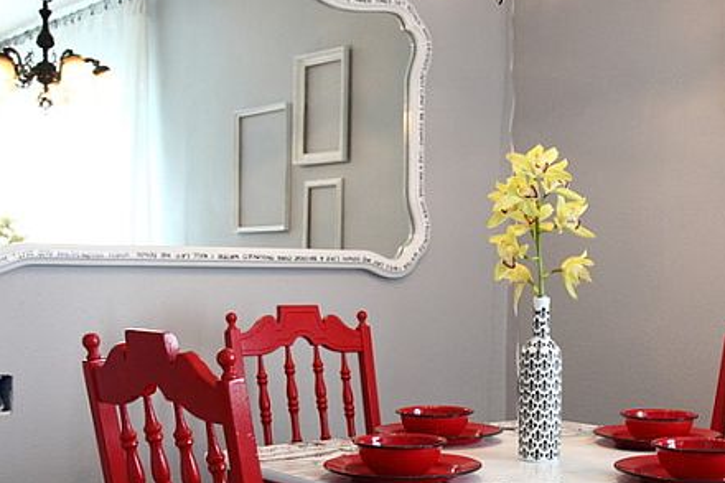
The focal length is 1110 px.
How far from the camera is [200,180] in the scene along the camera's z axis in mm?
3073

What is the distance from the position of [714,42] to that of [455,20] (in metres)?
0.90

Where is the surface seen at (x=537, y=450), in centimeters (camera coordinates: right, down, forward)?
(34, 40, 209)

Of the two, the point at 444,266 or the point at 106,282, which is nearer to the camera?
the point at 106,282

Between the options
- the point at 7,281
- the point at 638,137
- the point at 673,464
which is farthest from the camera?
the point at 638,137

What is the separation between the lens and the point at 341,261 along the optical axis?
10.9ft

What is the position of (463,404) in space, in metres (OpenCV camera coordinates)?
(0.34, 0.55, 3.67)

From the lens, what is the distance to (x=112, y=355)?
1742mm

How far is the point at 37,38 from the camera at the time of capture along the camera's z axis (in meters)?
2.82

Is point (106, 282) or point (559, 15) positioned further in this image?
point (559, 15)

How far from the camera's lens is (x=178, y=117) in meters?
3.04

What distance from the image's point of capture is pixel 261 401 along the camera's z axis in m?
2.78

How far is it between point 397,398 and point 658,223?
3.19 ft

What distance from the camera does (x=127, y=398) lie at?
1.74 m

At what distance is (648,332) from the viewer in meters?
3.28

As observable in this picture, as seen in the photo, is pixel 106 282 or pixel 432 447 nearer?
pixel 432 447

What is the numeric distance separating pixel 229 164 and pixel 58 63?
51cm

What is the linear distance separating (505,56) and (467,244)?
2.20 feet

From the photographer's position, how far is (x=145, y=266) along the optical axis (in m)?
2.99

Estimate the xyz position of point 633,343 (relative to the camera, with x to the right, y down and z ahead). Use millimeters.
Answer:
(832, 313, 3327)

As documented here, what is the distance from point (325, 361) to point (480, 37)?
1227 millimetres

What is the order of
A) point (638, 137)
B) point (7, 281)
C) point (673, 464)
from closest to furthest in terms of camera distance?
point (673, 464), point (7, 281), point (638, 137)

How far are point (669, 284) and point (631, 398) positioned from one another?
0.38 metres
